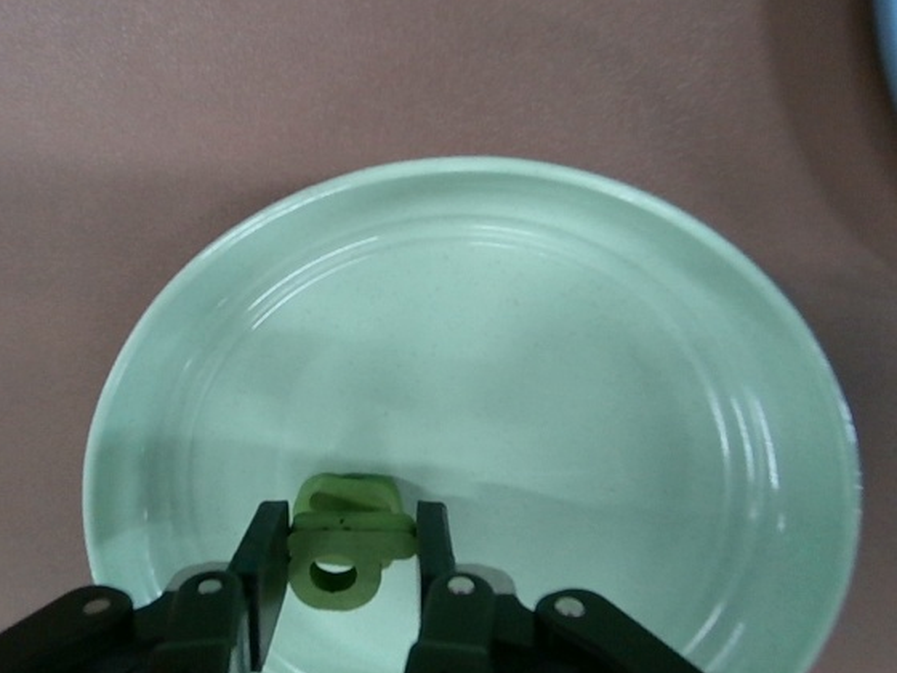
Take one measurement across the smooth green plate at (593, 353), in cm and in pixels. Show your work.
Physical size ≈ 18.5 cm
Edge pixels: (90, 431), (854, 431)
Size in the image = 854 − 90 = 764 px
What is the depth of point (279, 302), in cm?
16.6
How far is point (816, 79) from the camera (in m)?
0.151
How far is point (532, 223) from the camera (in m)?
0.154
